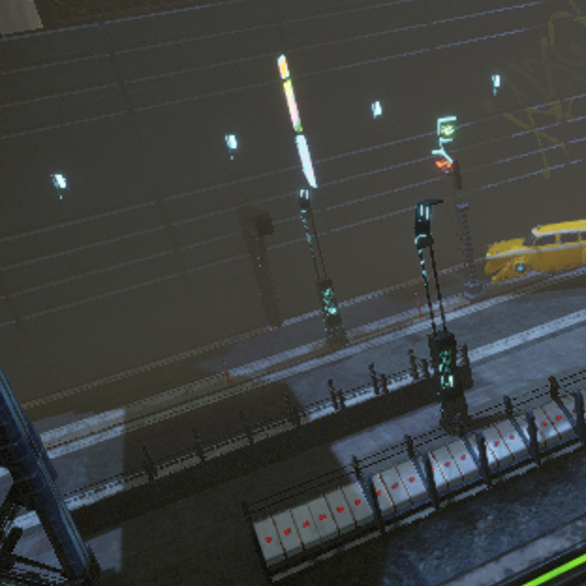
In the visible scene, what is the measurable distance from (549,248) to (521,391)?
765cm

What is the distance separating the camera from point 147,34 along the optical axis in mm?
22016

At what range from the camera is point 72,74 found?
71.4ft

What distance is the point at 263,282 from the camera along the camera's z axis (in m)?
24.4

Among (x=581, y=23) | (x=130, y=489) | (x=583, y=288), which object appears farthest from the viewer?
(x=581, y=23)

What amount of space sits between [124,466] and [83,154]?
451 inches

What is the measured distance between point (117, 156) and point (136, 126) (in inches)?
50.8

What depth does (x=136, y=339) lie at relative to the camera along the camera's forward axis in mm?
24294

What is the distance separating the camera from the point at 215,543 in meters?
12.5

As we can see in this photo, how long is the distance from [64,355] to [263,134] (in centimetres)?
1128

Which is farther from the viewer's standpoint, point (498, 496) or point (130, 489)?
point (130, 489)

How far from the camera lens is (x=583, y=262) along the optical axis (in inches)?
794

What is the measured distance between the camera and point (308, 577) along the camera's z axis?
11.0m

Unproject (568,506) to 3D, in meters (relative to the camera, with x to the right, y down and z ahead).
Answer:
(5.70, 4.42, 11.55)

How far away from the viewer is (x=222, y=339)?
25085 millimetres

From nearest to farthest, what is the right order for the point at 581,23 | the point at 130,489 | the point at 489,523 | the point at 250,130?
the point at 489,523, the point at 130,489, the point at 250,130, the point at 581,23

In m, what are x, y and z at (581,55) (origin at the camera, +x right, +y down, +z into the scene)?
(13.05, -10.62, 26.24)

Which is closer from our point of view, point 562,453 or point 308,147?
point 562,453

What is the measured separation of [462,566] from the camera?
36.0 feet

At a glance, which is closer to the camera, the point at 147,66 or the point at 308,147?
the point at 147,66

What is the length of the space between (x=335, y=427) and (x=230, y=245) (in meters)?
11.1

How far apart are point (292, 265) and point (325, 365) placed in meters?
6.48

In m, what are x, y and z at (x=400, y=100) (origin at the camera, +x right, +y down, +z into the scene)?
(4.56, -7.81, 24.76)
